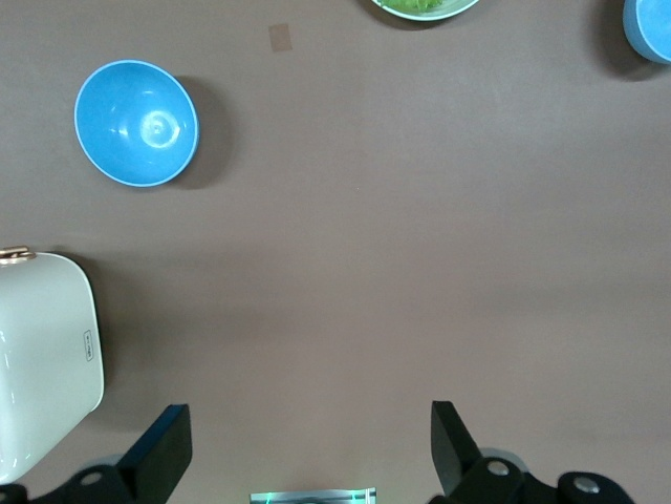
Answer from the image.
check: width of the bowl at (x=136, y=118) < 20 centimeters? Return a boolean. True
